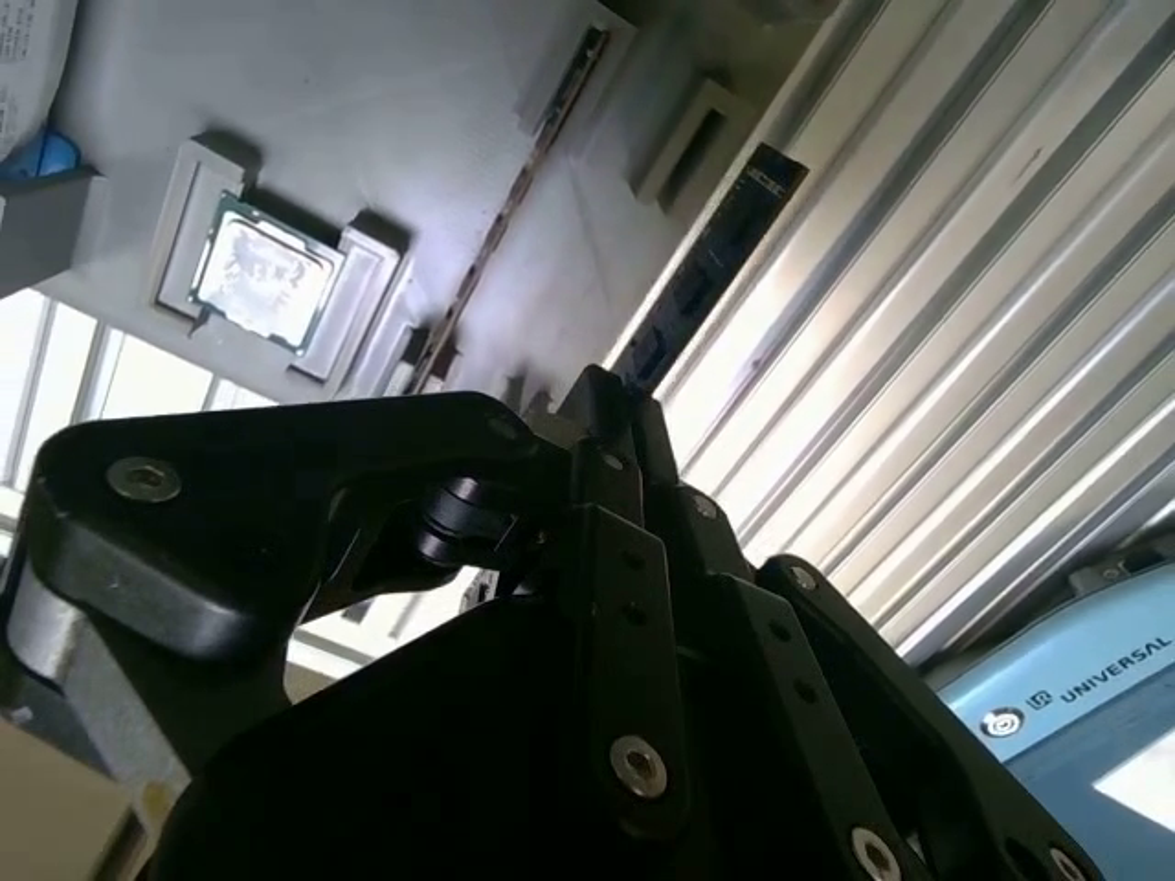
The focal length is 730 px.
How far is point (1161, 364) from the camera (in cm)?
25.4
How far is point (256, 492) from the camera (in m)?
0.08
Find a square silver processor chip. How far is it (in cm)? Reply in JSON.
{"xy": [263, 276], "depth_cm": 21.5}
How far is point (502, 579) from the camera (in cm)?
10.8
